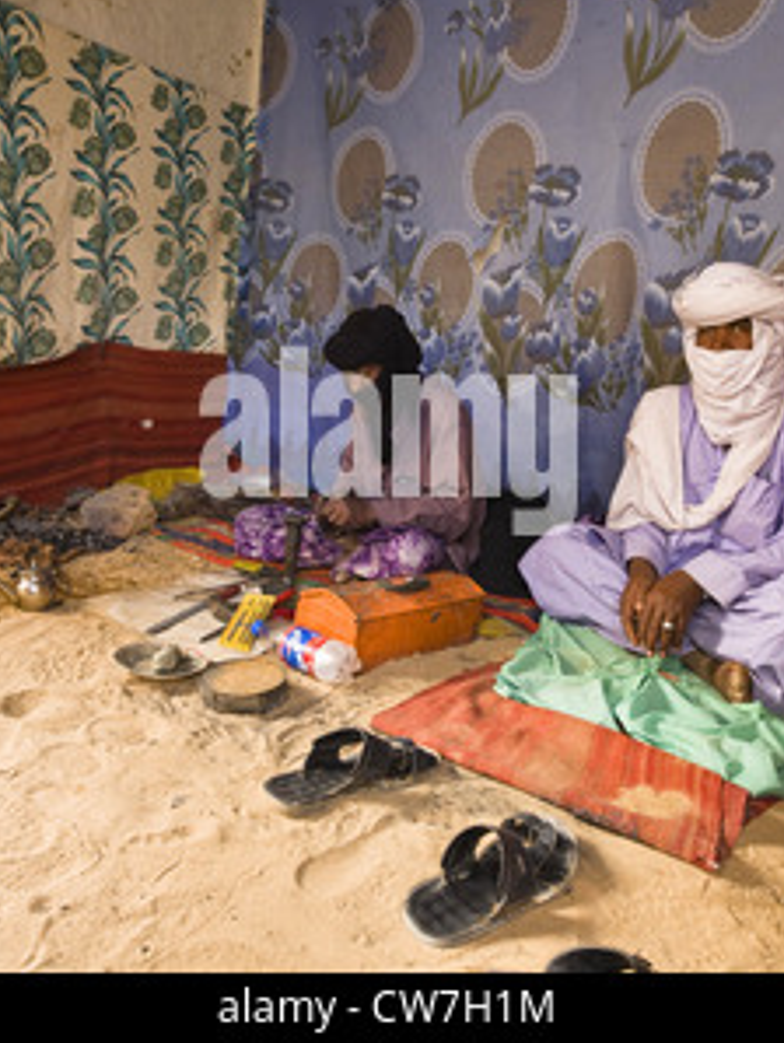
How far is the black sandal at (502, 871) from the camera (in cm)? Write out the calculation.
Endpoints: (407, 920), (572, 836)
True size ≈ 37.7 cm
Apparent size = √((572 - 407)² + (920 - 836)²) = 185 px
Focal length ≈ 760 px
Distance from the camera = focal length × true size / apparent size = 760 × 37.7 / 185 = 154.9 cm
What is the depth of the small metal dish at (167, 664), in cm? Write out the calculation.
Endpoints: (113, 656), (208, 665)
True size ≈ 30.8 cm
Apparent size = √((208 - 113)² + (665 - 656)²) = 95 px
Distance from the camera = focal length × true size / apparent size = 760 × 30.8 / 95 = 246.4 cm
